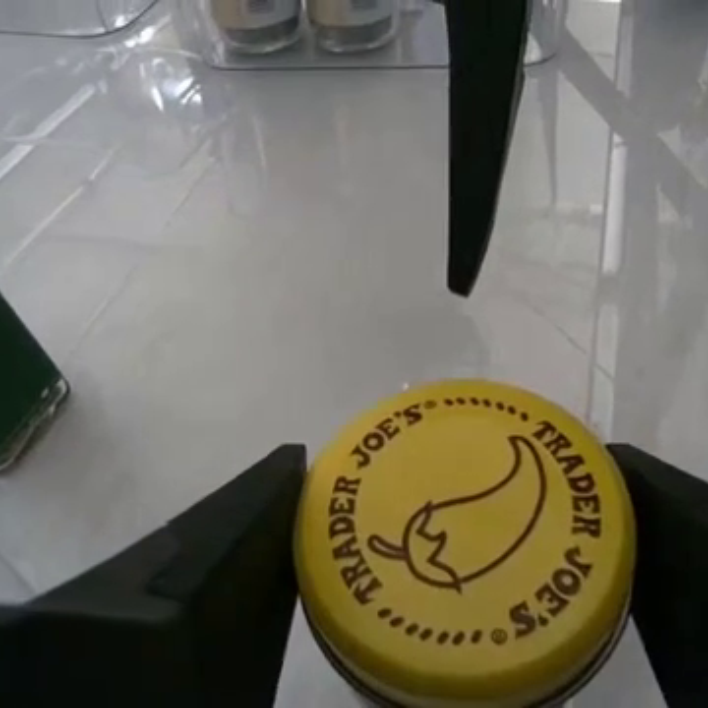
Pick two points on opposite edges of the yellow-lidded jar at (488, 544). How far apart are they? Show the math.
Physical span ~ 4.5 cm
Opposite edges: (295, 544), (634, 544)
Span in the image = 634 - 295 = 339 px
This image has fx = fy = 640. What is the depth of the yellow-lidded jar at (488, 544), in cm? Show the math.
Distance from the camera = focal length * physical span / span in the image = 640 * 4.5 / 339 = 8.5 cm
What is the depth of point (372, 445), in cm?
9.5
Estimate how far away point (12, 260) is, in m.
0.304
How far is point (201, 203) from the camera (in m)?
0.325
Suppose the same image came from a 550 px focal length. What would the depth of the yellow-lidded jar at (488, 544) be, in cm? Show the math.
Distance from the camera = focal length * physical span / span in the image = 550 * 4.5 / 339 = 7.3 cm
